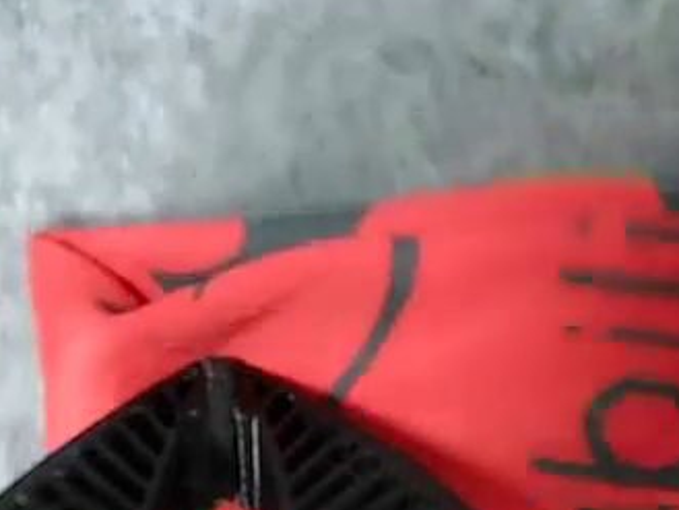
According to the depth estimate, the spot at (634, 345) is 126 millimeters from the camera.
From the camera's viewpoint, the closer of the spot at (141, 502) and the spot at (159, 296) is the spot at (141, 502).
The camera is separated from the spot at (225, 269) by 122 millimeters.
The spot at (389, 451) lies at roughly 109 millimeters from the camera.
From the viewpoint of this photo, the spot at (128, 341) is 121 millimeters away.
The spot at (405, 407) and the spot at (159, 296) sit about 36 millimeters from each other.
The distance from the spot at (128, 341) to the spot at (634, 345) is 66 millimeters.
